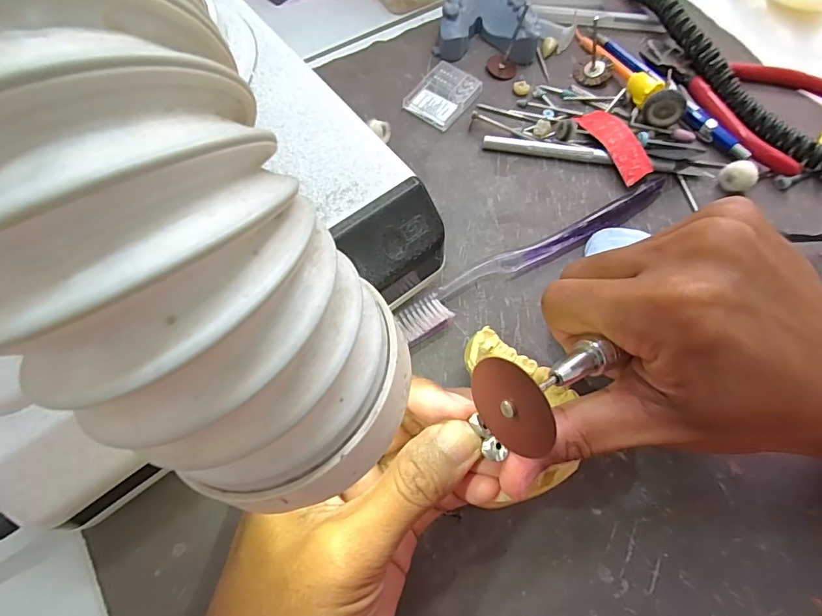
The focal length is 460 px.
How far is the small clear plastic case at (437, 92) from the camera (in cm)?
29.8
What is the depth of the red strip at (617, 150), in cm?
28.1
